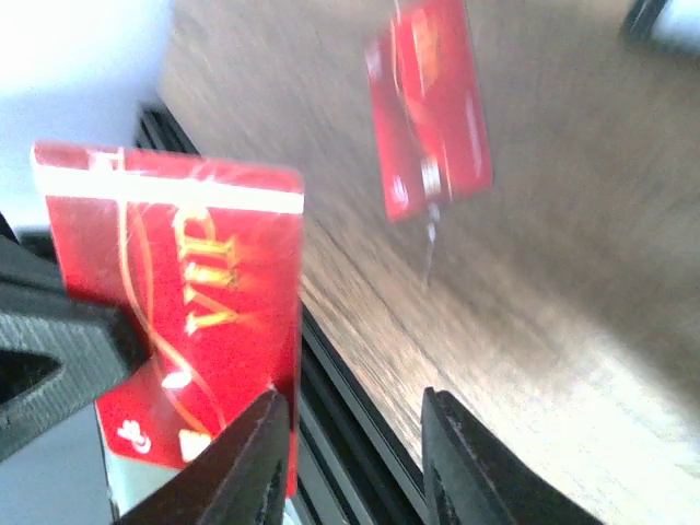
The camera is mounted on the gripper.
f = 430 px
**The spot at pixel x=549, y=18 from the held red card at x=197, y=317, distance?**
0.139 m

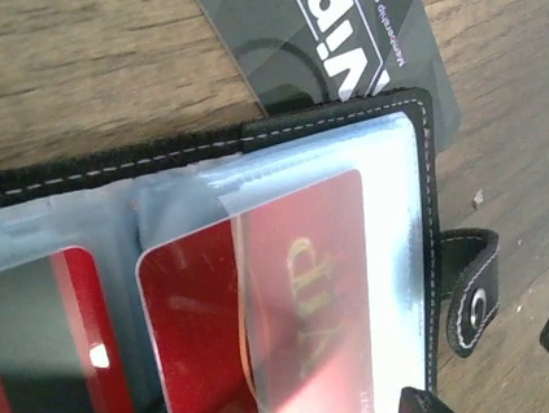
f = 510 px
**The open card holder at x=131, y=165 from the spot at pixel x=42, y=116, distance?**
0.015 m

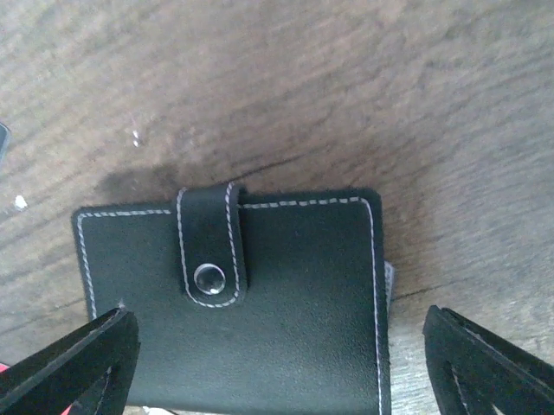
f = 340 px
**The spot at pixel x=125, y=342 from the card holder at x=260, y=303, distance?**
0.040 m

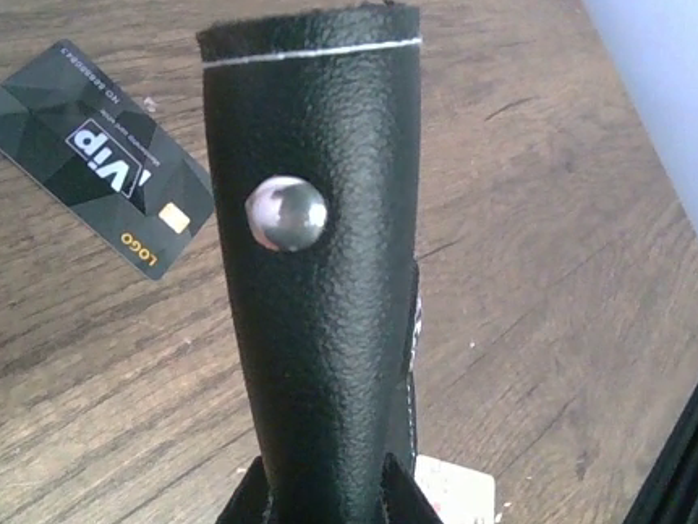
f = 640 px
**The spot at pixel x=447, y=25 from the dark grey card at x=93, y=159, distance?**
0.270 m

